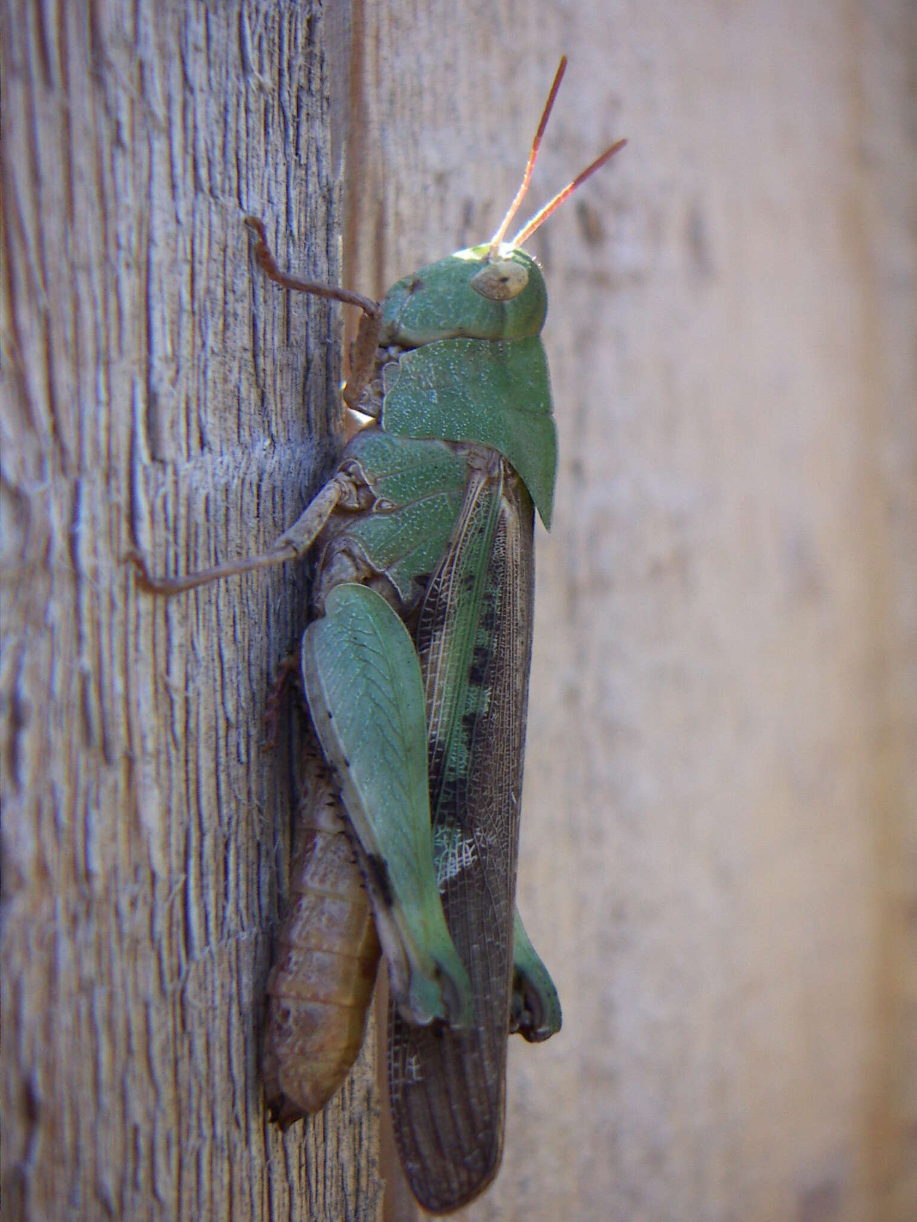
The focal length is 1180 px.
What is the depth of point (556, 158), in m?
0.055
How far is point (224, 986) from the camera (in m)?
0.035
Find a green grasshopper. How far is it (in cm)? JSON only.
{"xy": [417, 707], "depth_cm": 4.1}
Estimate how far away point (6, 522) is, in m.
0.031
